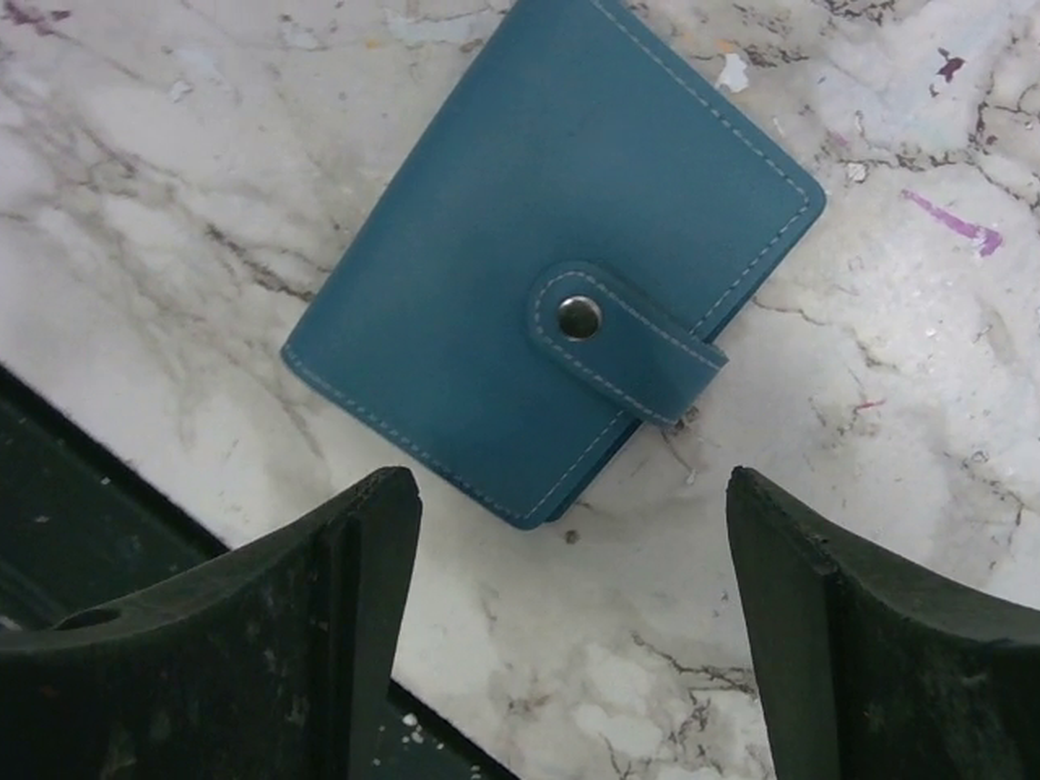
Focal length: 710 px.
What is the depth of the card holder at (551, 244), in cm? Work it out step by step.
Physical size ≈ 10.4 cm
Edges: (425, 464), (695, 72)
Size in pixels = √((695 − 425)² + (464 − 72)²) = 476 px
Depth = focal length × physical size ÷ size in pixels = 710 × 10.4 ÷ 476 = 15.5 cm
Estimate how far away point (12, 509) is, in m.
0.189
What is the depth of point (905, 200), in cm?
16.0
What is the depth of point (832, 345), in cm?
17.0
